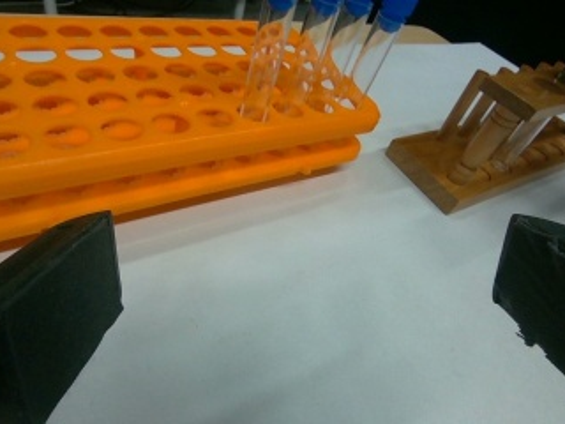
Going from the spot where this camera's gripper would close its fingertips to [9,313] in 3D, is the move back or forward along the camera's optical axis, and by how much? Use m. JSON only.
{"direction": "back", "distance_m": 0.060}

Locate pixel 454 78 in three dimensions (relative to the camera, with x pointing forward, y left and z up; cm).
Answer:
(44.7, -19.8, 15.4)

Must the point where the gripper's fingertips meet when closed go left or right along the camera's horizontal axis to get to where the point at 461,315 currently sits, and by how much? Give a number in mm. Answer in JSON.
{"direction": "right", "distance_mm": 91}

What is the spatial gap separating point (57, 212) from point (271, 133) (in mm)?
107

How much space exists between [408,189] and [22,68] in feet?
0.793

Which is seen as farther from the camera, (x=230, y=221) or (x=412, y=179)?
(x=412, y=179)

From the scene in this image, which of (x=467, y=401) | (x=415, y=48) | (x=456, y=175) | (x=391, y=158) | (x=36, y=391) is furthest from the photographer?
(x=415, y=48)

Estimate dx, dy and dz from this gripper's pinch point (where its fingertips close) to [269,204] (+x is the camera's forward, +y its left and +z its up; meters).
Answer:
(0.116, 0.014, 0.012)

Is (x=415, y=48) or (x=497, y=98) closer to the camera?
(x=497, y=98)

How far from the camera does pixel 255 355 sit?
0.539 ft

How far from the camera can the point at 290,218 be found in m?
0.226

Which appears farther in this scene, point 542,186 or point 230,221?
point 542,186

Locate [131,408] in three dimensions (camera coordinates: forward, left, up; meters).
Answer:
(0.138, 0.056, -0.072)

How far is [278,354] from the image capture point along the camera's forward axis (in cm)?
16.8

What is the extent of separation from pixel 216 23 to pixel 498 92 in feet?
0.608

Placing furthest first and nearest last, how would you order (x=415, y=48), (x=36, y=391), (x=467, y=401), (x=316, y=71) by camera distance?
(x=415, y=48), (x=316, y=71), (x=467, y=401), (x=36, y=391)

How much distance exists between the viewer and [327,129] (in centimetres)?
22.0

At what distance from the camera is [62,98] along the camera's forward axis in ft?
0.565

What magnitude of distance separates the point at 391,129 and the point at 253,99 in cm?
17.0

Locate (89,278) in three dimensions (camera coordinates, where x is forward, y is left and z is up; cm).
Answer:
(7.3, 3.8, -1.3)

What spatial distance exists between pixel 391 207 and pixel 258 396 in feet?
0.500

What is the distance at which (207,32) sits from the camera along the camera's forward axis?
252mm

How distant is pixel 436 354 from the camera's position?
7.46 inches

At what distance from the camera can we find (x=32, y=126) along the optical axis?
15.5cm

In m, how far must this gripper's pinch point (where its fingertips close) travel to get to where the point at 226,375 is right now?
0.078

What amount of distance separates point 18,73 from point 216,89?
94 mm

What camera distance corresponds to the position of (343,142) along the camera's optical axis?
24.6 centimetres
